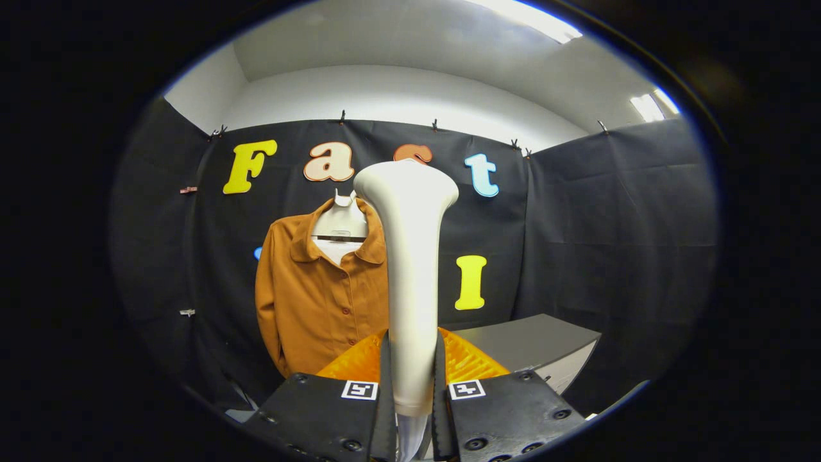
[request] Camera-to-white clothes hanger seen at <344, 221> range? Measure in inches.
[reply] 18.8 in
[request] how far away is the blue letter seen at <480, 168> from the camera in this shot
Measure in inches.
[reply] 40.1 in
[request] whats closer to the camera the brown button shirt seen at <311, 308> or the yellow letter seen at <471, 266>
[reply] The brown button shirt
